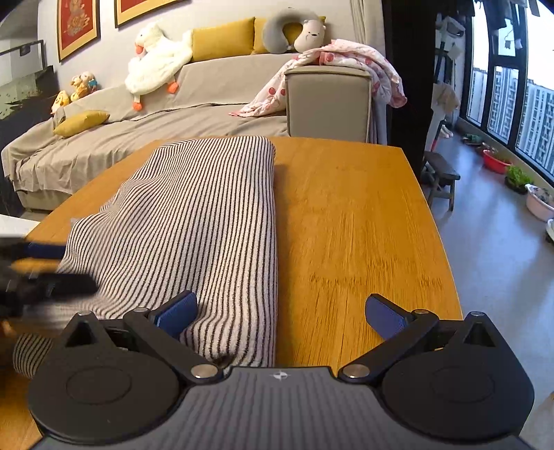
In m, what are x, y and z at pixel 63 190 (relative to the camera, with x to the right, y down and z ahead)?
(-1.208, -0.251, 1.039)

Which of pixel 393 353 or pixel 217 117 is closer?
pixel 393 353

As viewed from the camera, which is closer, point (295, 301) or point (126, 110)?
point (295, 301)

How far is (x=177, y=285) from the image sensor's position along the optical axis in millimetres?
136

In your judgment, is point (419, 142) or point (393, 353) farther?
point (419, 142)

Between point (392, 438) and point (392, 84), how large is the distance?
37.95 inches

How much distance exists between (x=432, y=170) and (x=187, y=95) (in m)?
1.460

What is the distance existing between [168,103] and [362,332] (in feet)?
5.151

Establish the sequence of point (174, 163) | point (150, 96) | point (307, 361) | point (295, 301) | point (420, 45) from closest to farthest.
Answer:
point (307, 361) → point (295, 301) → point (174, 163) → point (420, 45) → point (150, 96)

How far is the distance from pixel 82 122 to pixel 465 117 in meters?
4.202

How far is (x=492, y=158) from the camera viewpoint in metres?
1.676

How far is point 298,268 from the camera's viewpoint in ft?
0.642

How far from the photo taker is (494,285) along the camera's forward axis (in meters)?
0.795

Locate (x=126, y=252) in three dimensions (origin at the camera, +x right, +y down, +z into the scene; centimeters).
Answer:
(-10.3, 1.1, 15.0)

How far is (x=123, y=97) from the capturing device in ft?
4.274

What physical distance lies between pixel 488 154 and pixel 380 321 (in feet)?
8.422

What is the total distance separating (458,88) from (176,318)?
4.134 metres

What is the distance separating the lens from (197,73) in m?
1.176

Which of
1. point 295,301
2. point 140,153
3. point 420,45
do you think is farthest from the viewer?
point 420,45

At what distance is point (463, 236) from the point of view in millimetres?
1050

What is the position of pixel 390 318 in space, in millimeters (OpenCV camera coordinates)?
(48, 37, 103)

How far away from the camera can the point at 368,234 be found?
0.735 ft

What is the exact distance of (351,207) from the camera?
0.261 m
